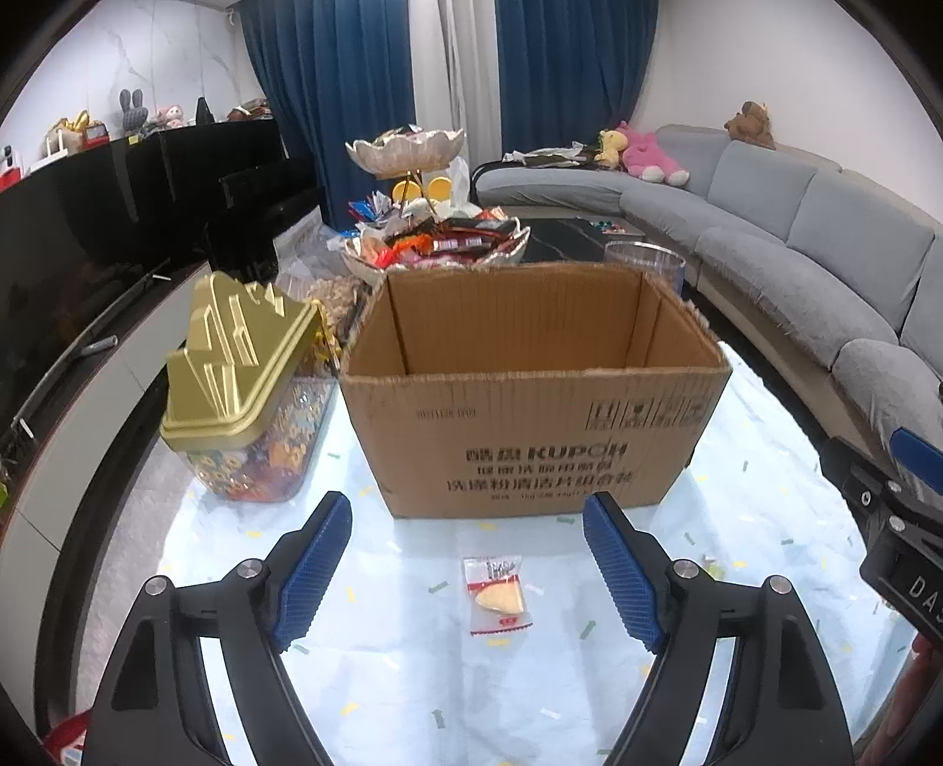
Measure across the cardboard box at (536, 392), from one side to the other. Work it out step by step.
Physical span ~ 20.5 cm
Edge pixels: (529, 265), (543, 514)
Apparent span = sqrt((543 - 529)**2 + (514 - 265)**2) = 249 px
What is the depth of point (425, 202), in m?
0.80
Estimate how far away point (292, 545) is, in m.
0.08
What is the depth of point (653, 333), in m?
0.28
